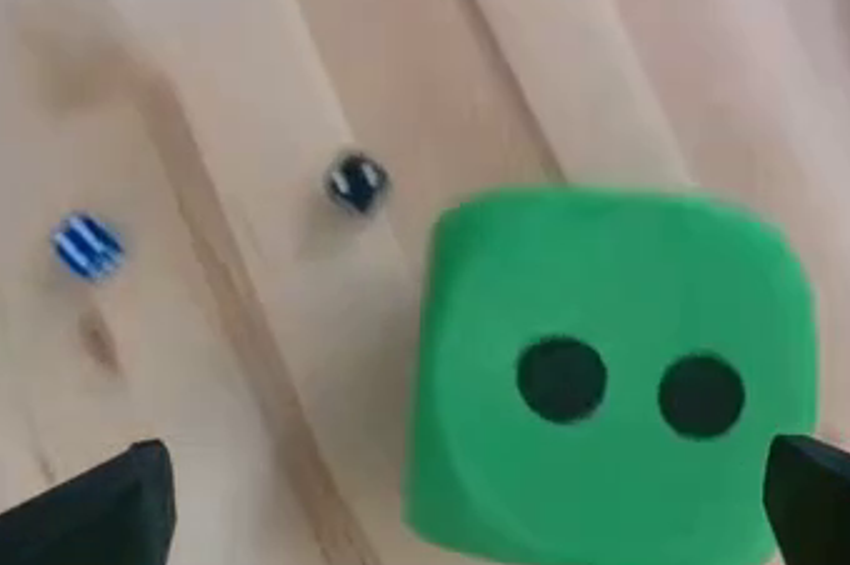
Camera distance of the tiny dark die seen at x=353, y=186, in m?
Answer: 0.226 m or so.
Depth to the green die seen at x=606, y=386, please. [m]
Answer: Approximately 0.156 m.
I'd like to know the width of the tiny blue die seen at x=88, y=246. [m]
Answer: 0.019 m or so.
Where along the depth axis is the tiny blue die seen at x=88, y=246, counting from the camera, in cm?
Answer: Estimated at 22.6 cm.
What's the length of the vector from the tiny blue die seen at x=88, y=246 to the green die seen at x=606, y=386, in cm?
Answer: It comes to 14.9 cm.
